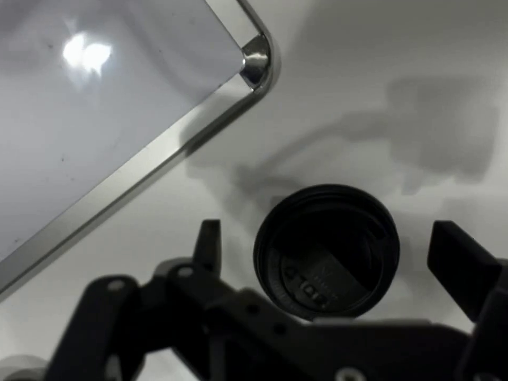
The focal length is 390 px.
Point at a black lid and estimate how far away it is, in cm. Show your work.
Location: (326, 241)
Edge pixels: (254, 256), (398, 246)
Apparent span = sqrt((398 - 254)^2 + (256 - 246)^2) = 144 px
Real span: about 7.7 cm
Depth = focal length * real span / apparent span = 390 * 7.7 / 144 = 20.9 cm
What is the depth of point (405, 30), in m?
0.190
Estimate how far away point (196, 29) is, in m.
0.187
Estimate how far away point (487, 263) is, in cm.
12.5
